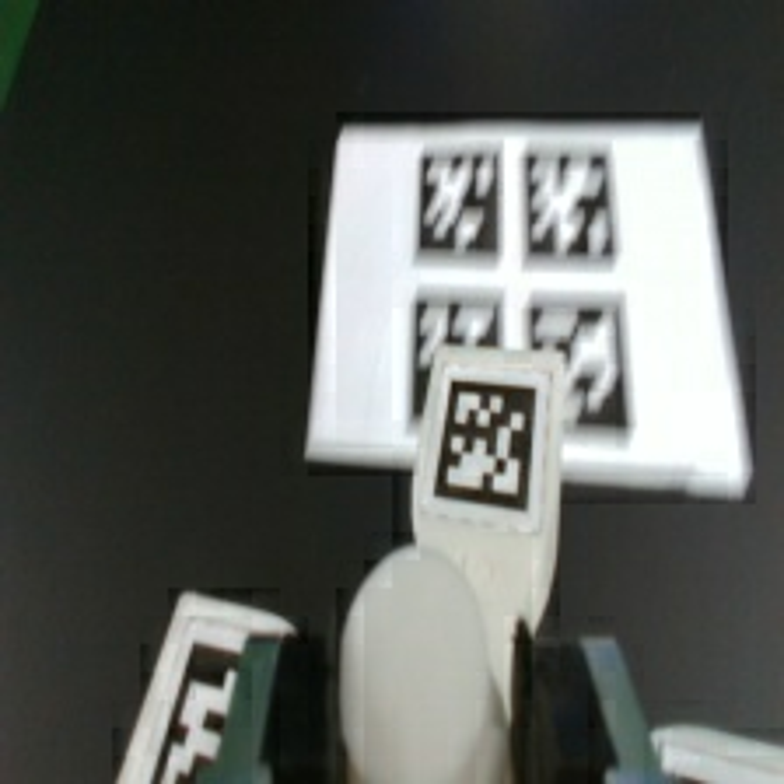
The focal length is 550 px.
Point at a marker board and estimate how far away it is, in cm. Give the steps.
Position in the image: (526, 299)
Opposite edges: (323, 276), (724, 310)
Apparent size = sqrt((724 - 323)^2 + (310 - 276)^2) = 402 px
Physical size: about 21.2 cm
Distance from the camera = focal length * physical size / apparent size = 550 * 21.2 / 402 = 29.0 cm
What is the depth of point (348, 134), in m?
0.348
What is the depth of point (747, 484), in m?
0.256
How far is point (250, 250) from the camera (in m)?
0.329
